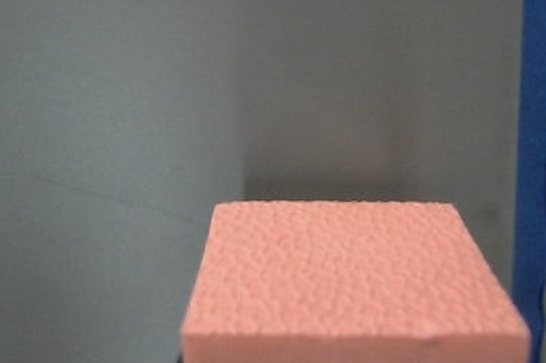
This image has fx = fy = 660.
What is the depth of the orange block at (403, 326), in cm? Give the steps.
Actual size ~ 5.8 cm
Opposite edges: (183, 326), (525, 326)
Size in the image = 525 - 183 = 342 px
Distance = focal length * actual size / size in the image = 660 * 5.8 / 342 = 11.2 cm
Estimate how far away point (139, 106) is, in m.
0.177
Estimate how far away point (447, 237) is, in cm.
14.1
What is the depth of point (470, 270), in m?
0.128
